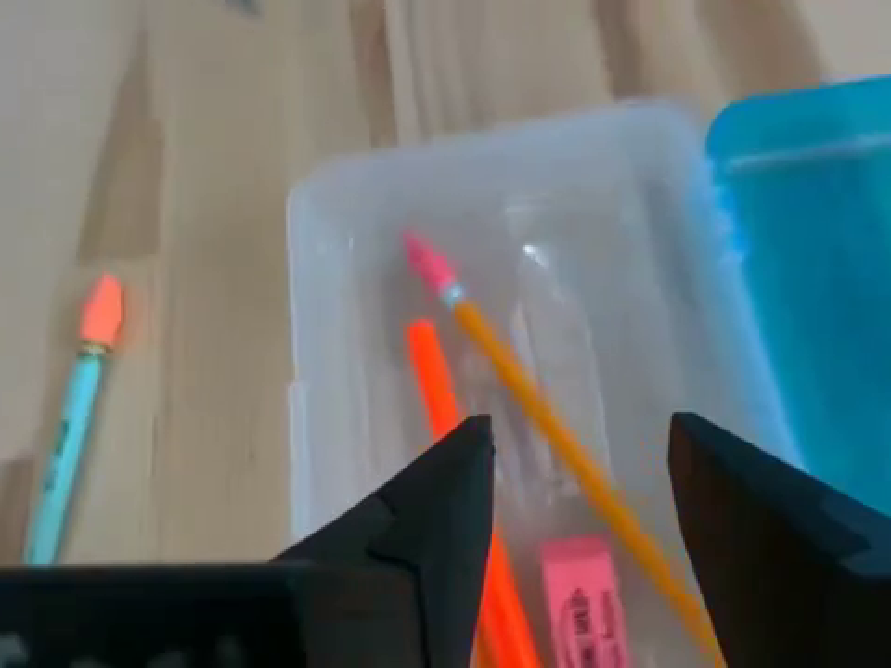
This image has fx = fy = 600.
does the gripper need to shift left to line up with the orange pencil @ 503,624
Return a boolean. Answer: true
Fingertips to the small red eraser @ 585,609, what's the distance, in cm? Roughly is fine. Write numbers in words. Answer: nine centimetres
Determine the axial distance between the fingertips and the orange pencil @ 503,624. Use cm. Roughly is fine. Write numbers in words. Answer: three centimetres
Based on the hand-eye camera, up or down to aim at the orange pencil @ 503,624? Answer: down
